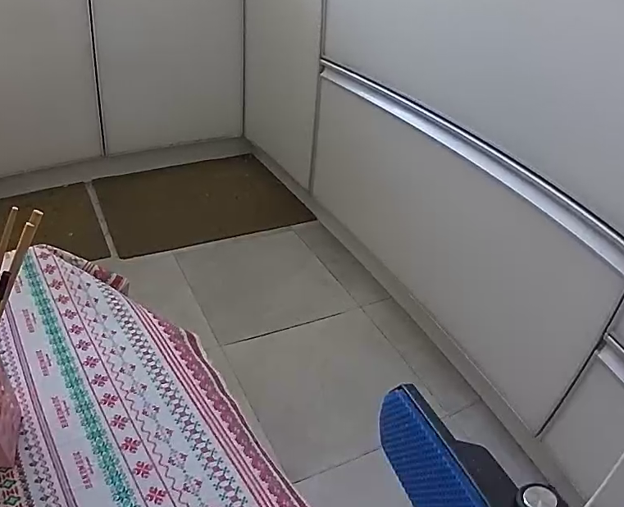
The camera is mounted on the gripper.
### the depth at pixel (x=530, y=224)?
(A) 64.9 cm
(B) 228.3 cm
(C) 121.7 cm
(A) 64.9 cm

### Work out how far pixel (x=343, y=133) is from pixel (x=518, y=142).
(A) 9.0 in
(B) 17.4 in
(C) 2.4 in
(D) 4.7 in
(B) 17.4 in

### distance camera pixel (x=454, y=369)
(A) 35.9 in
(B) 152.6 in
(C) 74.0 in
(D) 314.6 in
(A) 35.9 in

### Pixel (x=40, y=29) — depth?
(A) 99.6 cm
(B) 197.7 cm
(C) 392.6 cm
(A) 99.6 cm

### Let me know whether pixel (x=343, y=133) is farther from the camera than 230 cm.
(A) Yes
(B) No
(B) No

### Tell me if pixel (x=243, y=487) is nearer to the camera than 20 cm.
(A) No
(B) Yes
(A) No

